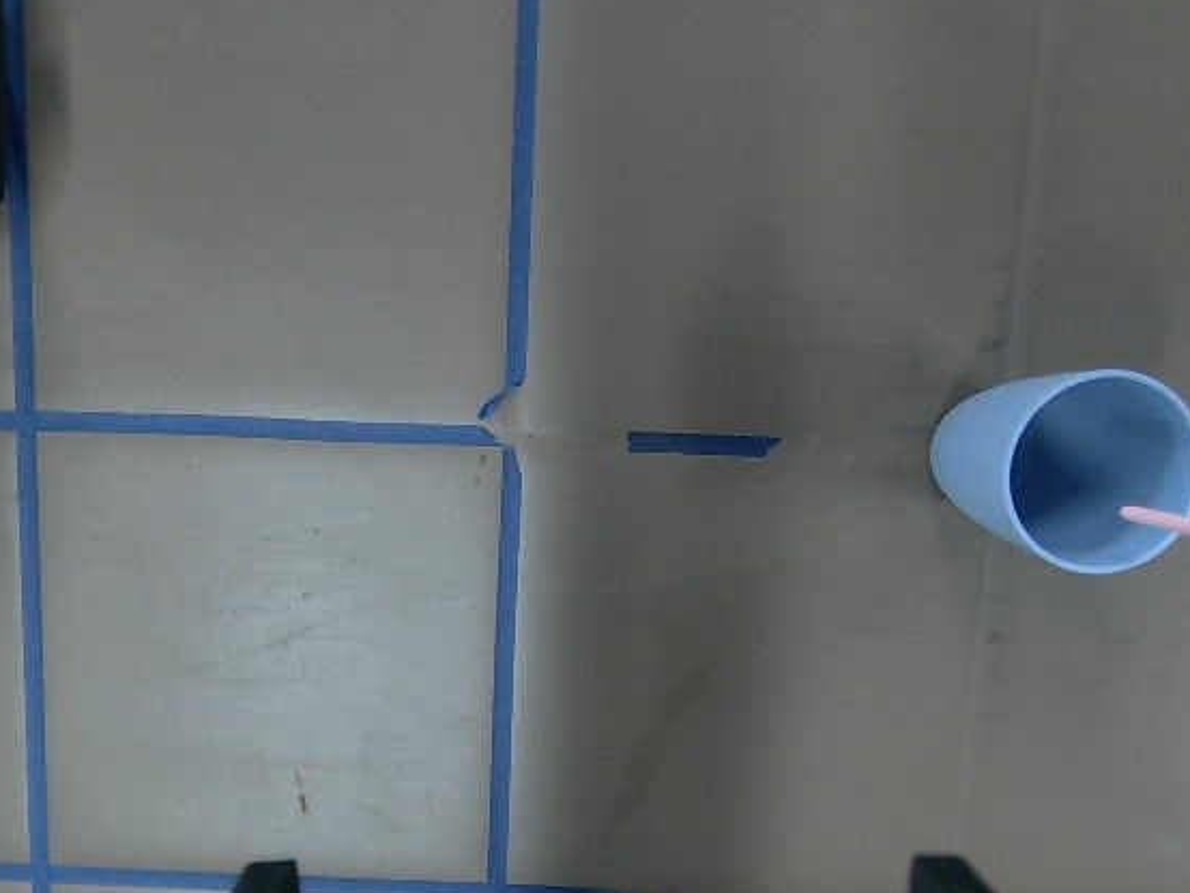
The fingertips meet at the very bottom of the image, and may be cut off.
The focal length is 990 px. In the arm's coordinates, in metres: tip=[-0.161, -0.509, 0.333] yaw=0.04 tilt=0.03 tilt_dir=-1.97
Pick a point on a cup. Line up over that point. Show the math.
Cup: at (1040, 458)
Where the gripper would land: (569, 533)
Offset right in the picture ~ 0.227 m
Offset up in the picture ~ 0.035 m
Picture right, in the arm's axes = (cos(yaw), sin(yaw)) = (cos(0.04), sin(0.04)) = (0.999, 0.040)
Picture up, in the arm's axes = (-sin(yaw), cos(yaw)) = (-0.040, 0.999)
Move = offset right * picture right + offset up * picture up = 0.227 * (0.999, 0.040) + 0.035 * (-0.040, 0.999) = (0.225, 0.044) m
New position = tip + move = (-0.161, -0.509) + (0.225, 0.044) = (0.064, -0.465) m
Distance to move = sqrt(0.225**2 + 0.044**2) = 0.229 m
Lined up before moving (within 0.02 m)? 0.229 >= 0.02, so no
